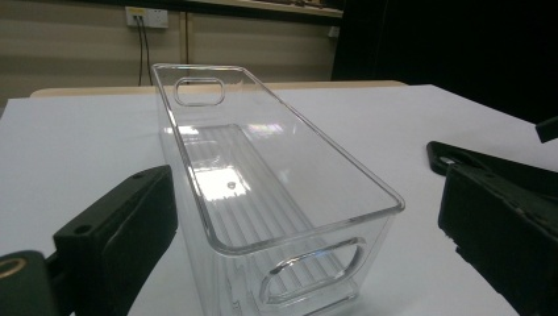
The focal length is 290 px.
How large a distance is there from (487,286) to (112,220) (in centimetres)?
24.3

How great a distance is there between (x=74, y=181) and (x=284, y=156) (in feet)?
0.601

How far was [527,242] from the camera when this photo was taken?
6.3 cm

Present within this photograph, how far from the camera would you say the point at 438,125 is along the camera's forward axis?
0.469 m

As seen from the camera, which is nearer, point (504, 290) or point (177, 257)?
point (504, 290)

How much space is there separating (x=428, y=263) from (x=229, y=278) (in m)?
0.164

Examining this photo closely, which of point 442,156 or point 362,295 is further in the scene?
point 442,156

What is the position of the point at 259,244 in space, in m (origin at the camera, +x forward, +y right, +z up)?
(0.113, -0.008, -0.034)

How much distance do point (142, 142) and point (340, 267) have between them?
237 mm

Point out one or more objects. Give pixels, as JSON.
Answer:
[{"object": "clear bin", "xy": [263, 178]}]

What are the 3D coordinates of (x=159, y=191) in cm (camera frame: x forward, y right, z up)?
(8.0, -3.4, -0.9)

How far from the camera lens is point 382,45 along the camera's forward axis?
1.470m

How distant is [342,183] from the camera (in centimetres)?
18.7

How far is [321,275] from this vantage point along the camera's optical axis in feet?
0.608

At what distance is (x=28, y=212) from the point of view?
0.684ft

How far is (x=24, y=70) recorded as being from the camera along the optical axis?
1177 millimetres

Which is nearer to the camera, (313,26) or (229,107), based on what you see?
(229,107)

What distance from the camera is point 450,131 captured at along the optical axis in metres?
0.457
